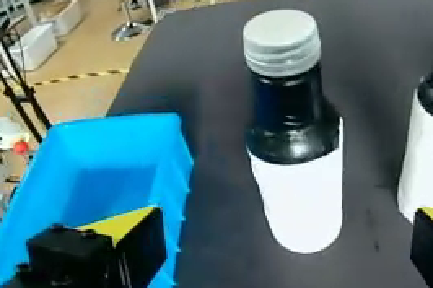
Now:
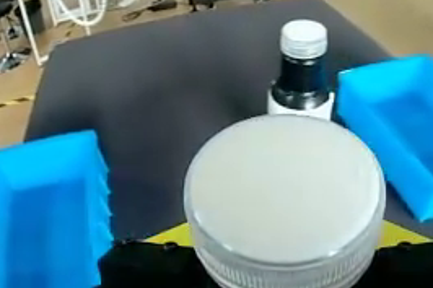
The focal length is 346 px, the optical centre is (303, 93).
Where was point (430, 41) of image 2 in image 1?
out of view
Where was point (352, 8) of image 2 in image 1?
out of view
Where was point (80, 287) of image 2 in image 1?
out of view
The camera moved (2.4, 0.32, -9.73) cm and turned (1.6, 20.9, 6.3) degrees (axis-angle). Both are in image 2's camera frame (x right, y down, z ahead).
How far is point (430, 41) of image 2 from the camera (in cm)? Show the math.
Match in image 1: out of view, so can't triangulate
Estimated depth ≈ 238.4 cm
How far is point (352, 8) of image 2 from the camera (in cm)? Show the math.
Match in image 1: out of view, so can't triangulate
Estimated depth ≈ 271.5 cm
